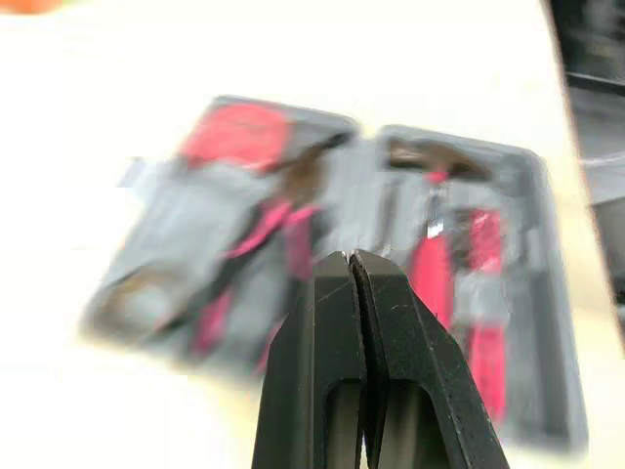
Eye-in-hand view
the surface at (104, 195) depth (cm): 25.6
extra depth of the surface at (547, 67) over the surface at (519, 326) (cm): 17.3
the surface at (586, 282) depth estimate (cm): 23.8
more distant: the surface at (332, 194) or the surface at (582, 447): surface at (332, 194)
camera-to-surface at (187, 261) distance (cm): 22.2
